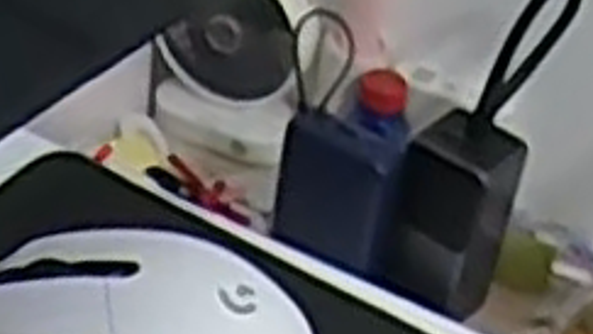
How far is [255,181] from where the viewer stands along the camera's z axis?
3.165ft

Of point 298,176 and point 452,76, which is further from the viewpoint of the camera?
point 452,76

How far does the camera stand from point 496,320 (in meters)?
0.93

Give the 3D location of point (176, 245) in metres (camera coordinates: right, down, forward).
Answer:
(-0.040, 0.026, 0.493)

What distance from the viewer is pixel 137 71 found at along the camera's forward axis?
1.02 meters

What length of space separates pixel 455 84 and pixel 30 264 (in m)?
0.51

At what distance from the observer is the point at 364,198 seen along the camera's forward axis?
83.4 centimetres

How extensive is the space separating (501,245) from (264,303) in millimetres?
461

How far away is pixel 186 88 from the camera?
101.4cm

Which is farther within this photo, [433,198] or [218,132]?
[218,132]

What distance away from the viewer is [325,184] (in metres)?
0.85

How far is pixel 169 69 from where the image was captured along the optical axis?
1017mm

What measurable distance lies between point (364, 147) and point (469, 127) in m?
0.06

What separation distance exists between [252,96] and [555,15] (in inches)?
9.41

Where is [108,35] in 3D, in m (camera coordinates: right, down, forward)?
(-0.060, -0.042, 0.476)

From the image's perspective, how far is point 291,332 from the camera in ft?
1.59

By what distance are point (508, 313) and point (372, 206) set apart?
149mm

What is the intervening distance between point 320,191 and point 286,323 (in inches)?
14.50

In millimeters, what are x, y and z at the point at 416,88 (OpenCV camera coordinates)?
(75, -49, 955)

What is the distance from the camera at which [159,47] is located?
3.316 feet
